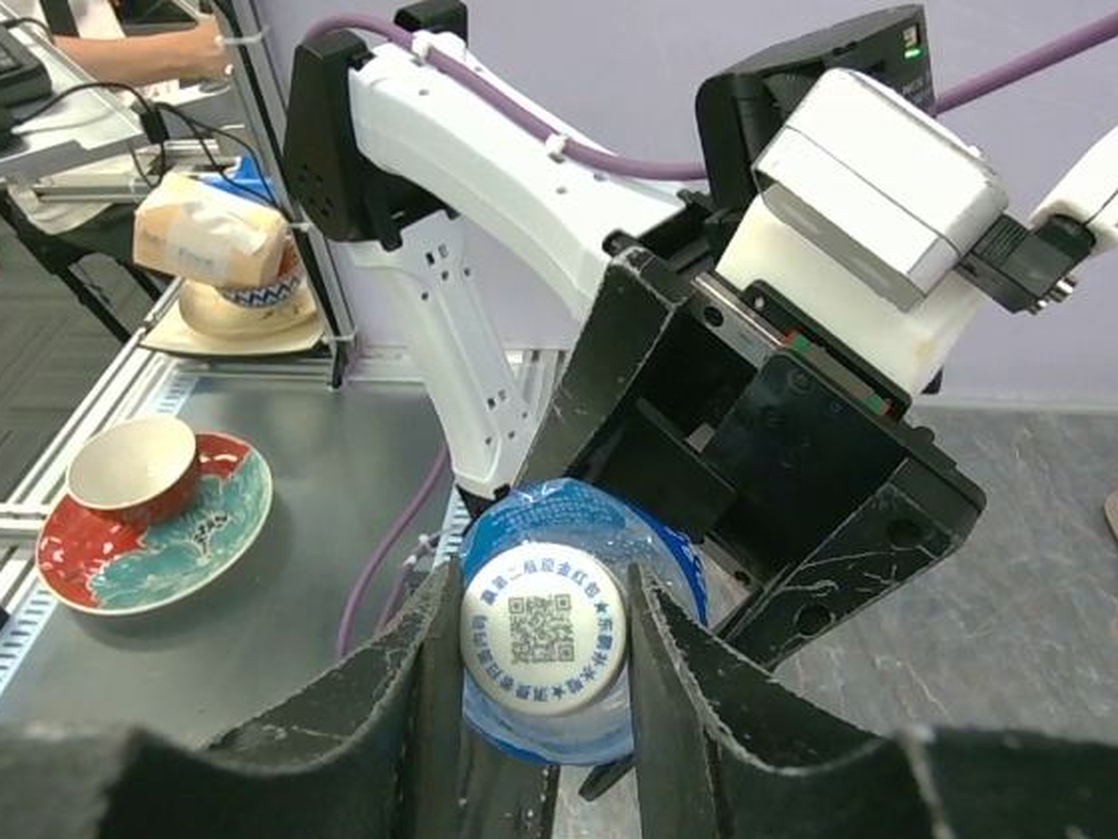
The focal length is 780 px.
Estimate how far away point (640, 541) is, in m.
0.173
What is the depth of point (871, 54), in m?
0.212
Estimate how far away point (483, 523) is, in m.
0.188
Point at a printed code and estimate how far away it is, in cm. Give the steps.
Pixel: (543, 632)
Opposite edges: (539, 599), (543, 663)
Span in pixels = √((543 − 539)² + (663 − 599)²) = 64 px
Physical span ≈ 1.0 cm
Depth = focal length × physical span ÷ span in pixels = 780 × 1.0 ÷ 64 = 12.2 cm
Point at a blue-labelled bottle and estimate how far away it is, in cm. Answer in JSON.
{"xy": [547, 557], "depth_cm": 13.2}
